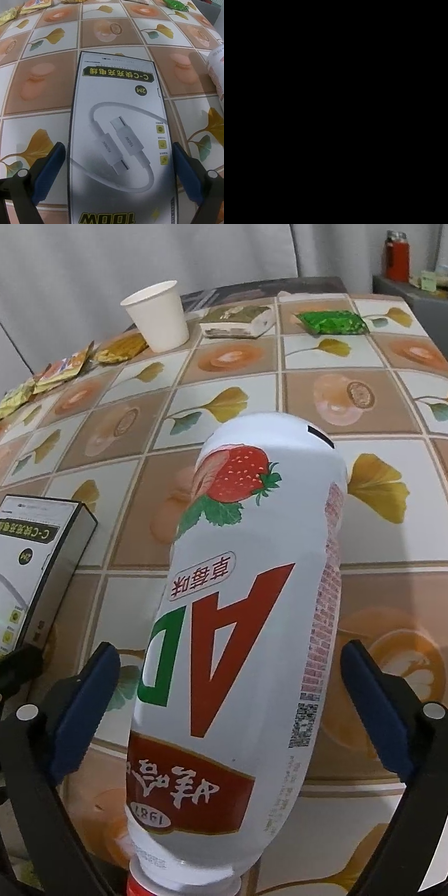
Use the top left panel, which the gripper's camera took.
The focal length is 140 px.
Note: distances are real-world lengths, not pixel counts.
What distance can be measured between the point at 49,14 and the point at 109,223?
0.376 meters

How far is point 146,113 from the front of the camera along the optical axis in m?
0.123

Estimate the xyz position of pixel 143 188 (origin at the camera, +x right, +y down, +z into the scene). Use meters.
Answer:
(0.022, 0.056, 0.091)

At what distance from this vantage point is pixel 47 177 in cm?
8.0

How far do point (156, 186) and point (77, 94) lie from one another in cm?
10.0

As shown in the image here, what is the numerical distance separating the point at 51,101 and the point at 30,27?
212 millimetres

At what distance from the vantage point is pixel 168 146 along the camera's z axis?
0.360 ft

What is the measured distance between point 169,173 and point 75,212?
0.250ft

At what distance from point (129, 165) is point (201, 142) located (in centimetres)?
9.0

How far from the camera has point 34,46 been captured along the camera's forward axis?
192 mm

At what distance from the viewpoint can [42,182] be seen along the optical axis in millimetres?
72

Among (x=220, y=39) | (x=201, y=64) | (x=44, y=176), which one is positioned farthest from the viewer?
(x=220, y=39)

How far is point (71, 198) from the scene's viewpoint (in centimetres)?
8.4

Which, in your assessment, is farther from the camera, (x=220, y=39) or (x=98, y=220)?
(x=220, y=39)

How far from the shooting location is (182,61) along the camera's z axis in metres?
0.184

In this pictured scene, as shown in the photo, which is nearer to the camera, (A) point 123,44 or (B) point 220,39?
(A) point 123,44

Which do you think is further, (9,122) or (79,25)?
(79,25)

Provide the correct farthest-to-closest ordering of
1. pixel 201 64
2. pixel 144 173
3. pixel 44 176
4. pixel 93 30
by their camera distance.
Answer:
1. pixel 93 30
2. pixel 201 64
3. pixel 144 173
4. pixel 44 176

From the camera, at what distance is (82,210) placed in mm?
80

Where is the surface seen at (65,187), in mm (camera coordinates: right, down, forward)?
(-41, 67, 108)

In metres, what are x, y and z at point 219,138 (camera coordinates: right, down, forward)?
(0.128, 0.033, 0.132)

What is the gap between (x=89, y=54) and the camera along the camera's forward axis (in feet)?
0.484

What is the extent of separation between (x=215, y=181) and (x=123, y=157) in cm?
6.8
